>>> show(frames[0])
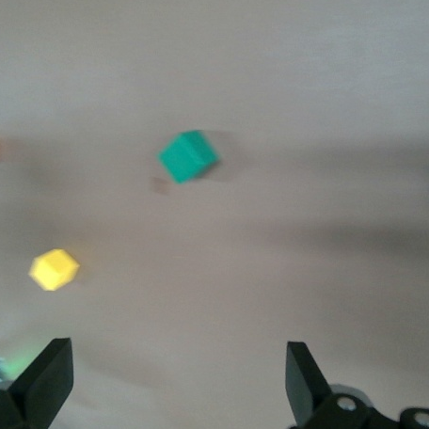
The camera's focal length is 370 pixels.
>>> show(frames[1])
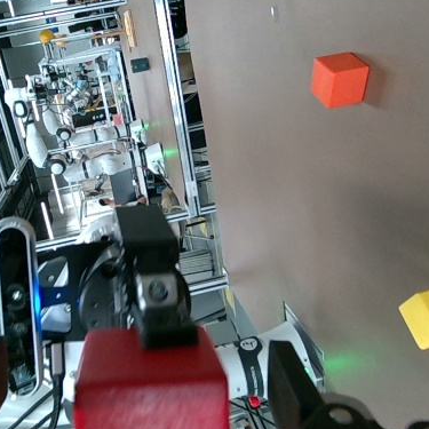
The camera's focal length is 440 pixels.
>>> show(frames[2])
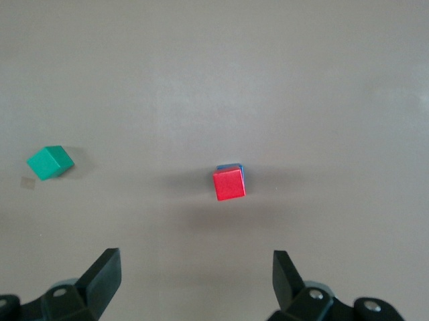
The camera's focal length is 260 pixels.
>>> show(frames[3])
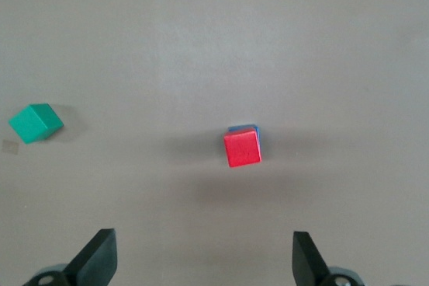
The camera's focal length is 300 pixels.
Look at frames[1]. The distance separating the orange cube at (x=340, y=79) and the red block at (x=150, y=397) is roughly 48.3 cm.
